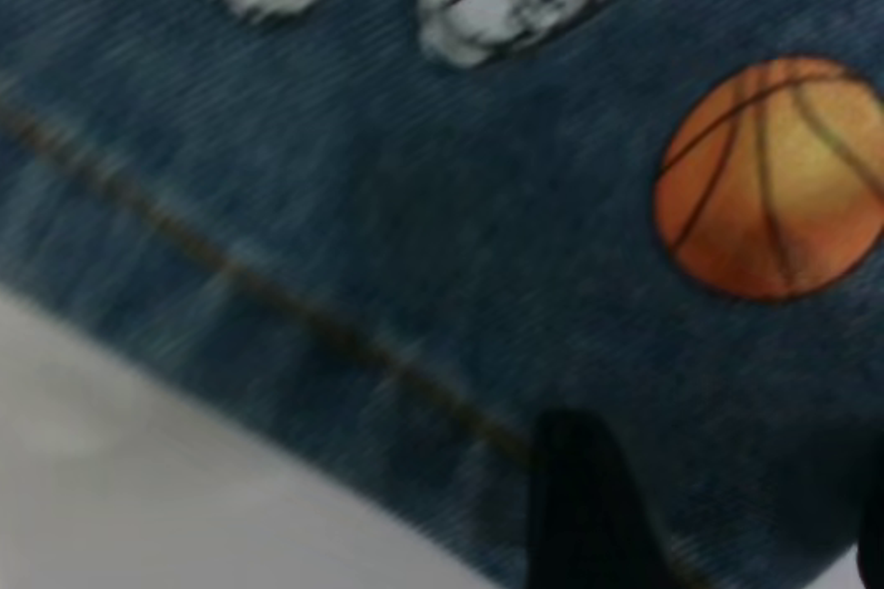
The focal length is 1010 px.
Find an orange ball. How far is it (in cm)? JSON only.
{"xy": [772, 176], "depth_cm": 11.7}
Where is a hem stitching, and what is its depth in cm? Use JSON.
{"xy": [239, 282], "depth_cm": 11.4}
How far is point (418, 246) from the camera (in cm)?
11.5
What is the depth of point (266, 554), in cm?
13.4
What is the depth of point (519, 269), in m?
0.12
